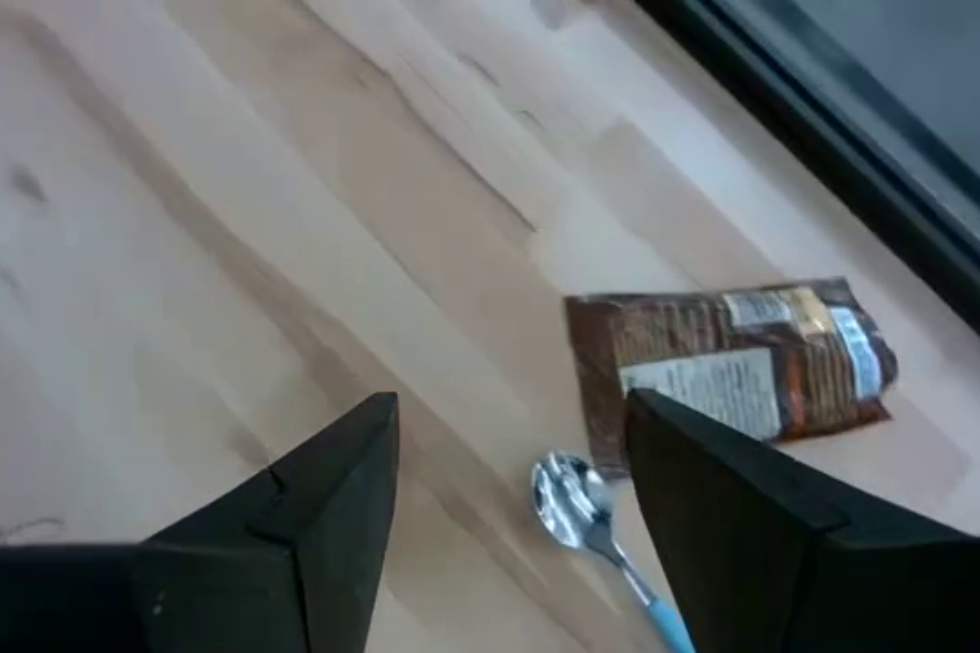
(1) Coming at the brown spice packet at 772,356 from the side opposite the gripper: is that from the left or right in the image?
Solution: right
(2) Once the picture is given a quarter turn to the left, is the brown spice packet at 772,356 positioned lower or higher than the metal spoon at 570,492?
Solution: higher
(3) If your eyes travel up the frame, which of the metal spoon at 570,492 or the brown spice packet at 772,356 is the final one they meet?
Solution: the brown spice packet
